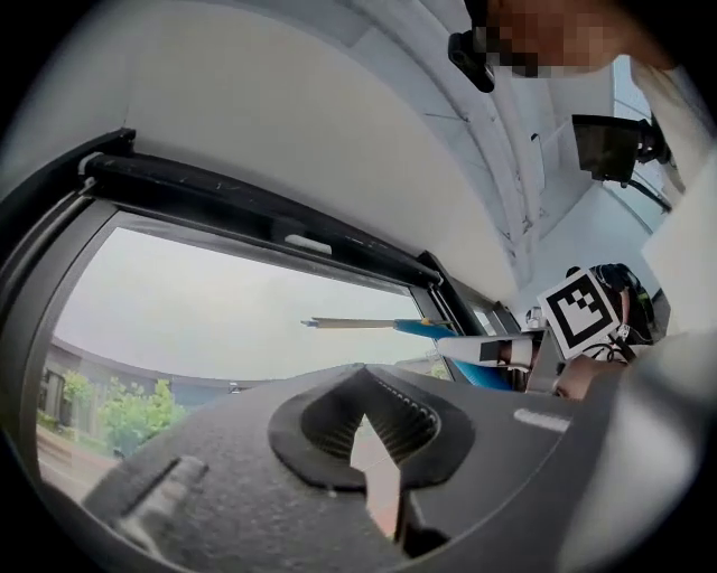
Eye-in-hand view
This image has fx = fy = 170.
Which is the far one, pixel 352,161 or pixel 492,160?
Pixel 492,160.
How far into the scene is pixel 475,374, counting from the camera? Answer in centimeters.
About 16cm.
Is pixel 255,213 nearer the camera than pixel 485,151 is? Return a boolean.
True
